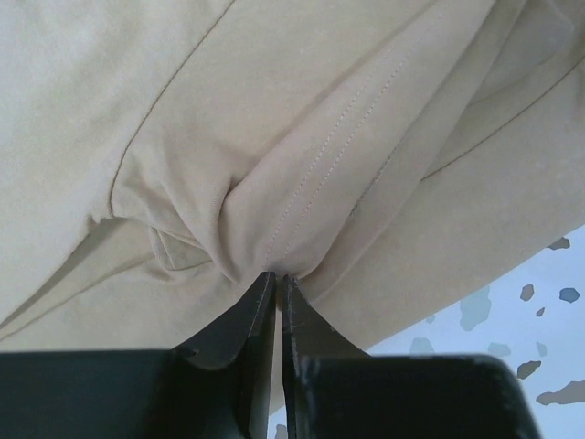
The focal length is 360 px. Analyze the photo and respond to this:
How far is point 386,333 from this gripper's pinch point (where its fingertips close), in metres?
0.061

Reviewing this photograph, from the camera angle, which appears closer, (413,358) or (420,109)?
(413,358)

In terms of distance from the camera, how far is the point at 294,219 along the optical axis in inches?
5.58

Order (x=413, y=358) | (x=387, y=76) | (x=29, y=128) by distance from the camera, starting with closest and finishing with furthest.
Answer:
1. (x=413, y=358)
2. (x=387, y=76)
3. (x=29, y=128)

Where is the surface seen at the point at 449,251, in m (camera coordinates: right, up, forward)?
(0.069, -0.013, 0.161)

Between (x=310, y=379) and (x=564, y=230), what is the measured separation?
0.174 meters

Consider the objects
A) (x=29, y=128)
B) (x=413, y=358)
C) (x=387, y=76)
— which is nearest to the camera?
(x=413, y=358)

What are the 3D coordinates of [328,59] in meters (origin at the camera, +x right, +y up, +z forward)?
(0.013, 0.068, 0.147)

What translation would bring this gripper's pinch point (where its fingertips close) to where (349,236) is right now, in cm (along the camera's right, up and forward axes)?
(3.0, 1.9, 0.3)

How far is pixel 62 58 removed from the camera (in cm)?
14.7

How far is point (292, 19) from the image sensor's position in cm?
14.4

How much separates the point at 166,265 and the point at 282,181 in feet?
0.207

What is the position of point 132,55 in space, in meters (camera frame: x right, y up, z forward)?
(-0.068, 0.068, 0.144)

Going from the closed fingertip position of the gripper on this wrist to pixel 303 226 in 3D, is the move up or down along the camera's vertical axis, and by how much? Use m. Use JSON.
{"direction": "up", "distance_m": 0.023}

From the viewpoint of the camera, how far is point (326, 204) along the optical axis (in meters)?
0.141

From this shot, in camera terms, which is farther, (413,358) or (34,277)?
(34,277)

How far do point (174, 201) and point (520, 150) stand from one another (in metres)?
0.151

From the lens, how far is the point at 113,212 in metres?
0.143

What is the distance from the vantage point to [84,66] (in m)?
0.146

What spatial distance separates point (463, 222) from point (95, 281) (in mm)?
172

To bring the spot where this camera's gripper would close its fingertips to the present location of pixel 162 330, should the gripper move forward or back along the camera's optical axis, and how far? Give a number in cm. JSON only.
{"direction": "forward", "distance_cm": 2.3}

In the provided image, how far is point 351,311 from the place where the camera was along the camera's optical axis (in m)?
0.168

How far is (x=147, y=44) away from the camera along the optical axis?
0.144 meters

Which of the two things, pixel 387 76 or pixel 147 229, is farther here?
pixel 147 229

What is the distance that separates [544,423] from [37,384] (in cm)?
22.9

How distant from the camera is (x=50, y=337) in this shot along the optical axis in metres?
0.170

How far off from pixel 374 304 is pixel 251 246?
65 mm
